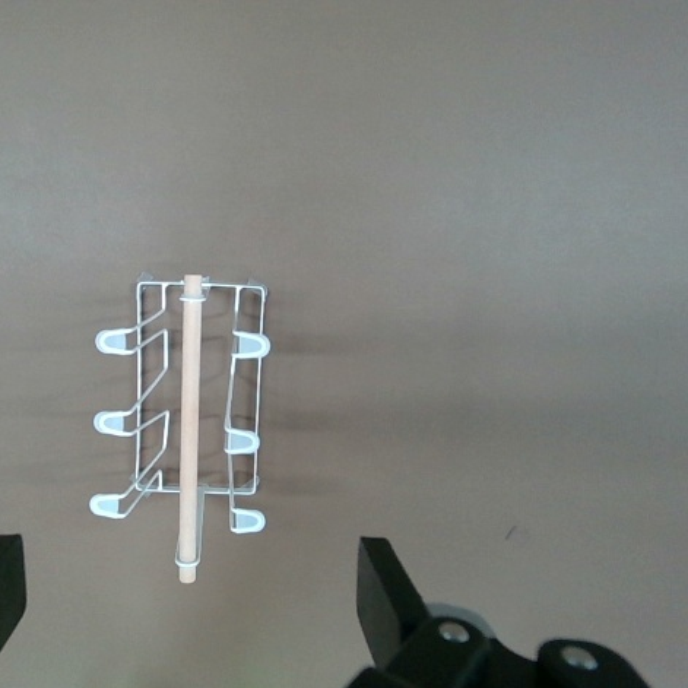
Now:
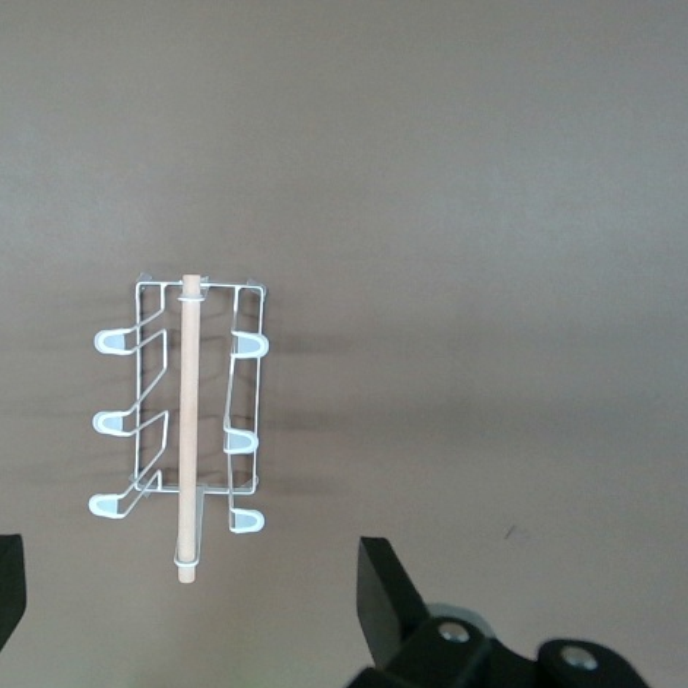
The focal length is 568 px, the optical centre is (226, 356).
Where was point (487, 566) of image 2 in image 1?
[487, 566]
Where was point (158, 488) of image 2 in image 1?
[159, 488]
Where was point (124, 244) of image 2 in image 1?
[125, 244]
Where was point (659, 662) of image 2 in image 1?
[659, 662]
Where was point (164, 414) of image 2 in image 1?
[165, 414]
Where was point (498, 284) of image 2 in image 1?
[499, 284]
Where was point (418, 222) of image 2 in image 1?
[419, 223]
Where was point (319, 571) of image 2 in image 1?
[319, 572]
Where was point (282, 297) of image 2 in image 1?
[283, 297]
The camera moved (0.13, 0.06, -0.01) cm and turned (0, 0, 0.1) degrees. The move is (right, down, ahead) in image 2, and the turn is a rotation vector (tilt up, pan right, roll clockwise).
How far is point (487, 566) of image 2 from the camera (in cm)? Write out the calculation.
Same point in image 1: (487, 566)
Lens distortion: small
With the camera's turn undone = (487, 566) rotated by (0, 0, -0.1) degrees = (487, 566)
Parallax in x = 487 - 487 = 0 px, too small to triangulate
Depth by eye: about 65.0 cm
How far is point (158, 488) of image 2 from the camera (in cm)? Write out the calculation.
Same point in image 1: (159, 488)
Lens distortion: small
With the camera's turn undone = (159, 488) rotated by (0, 0, -0.1) degrees = (159, 488)
Parallax in x = 159 - 158 = 1 px, too small to triangulate
Depth by eye: about 62.5 cm
